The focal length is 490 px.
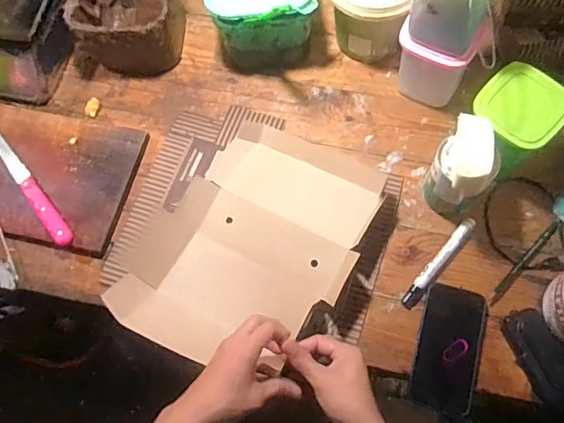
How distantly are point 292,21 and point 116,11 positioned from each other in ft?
1.09

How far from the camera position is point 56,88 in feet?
2.68

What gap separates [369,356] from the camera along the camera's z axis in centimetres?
62.3

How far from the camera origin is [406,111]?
0.74 m

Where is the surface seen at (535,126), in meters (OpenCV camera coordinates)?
(0.306, -0.103, 0.577)

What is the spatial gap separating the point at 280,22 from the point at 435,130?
274 mm

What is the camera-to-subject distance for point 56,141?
2.476 feet

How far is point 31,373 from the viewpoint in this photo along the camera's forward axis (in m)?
0.83

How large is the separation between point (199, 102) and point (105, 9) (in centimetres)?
22.3

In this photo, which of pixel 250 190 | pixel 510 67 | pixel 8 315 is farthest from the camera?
pixel 8 315

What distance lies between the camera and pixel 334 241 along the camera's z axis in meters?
0.64

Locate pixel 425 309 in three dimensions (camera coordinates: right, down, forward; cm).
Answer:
(18.4, 12.5, 62.2)

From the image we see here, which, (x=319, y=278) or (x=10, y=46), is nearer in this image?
(x=319, y=278)

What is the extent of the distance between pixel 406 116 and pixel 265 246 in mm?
291

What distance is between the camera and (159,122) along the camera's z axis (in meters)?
0.78

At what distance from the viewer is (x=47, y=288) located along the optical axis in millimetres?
695

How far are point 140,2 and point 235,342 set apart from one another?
57.7 centimetres

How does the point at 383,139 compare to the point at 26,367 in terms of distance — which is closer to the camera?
the point at 383,139

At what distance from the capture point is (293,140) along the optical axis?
737 mm

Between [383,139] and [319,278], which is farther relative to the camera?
[383,139]

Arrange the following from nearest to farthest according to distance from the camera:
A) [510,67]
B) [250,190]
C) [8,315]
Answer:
[510,67]
[250,190]
[8,315]

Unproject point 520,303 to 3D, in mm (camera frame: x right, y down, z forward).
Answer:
(310, 120, 624)

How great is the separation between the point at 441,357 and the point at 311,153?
332mm
